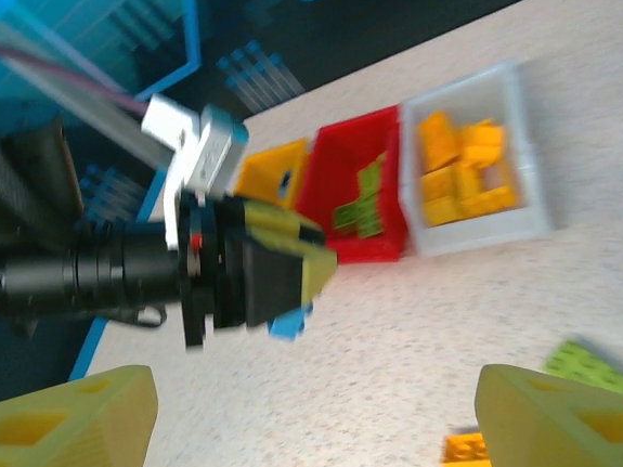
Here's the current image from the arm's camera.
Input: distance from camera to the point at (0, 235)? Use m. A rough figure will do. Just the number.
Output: 0.21
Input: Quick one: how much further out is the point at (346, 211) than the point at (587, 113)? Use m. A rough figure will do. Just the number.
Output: 0.10
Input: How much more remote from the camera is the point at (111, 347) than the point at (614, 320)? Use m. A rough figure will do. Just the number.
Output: 0.42
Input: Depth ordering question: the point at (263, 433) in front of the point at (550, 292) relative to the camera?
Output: Nope.
